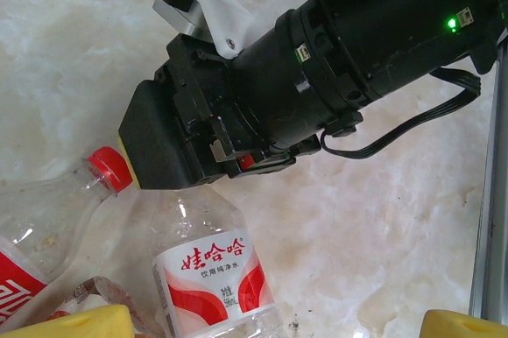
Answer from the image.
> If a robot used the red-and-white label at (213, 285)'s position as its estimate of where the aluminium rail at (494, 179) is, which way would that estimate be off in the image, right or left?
Left.
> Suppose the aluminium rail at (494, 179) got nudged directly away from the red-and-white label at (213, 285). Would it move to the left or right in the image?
Right.
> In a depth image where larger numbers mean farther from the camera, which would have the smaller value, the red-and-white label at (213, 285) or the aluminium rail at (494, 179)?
The red-and-white label.
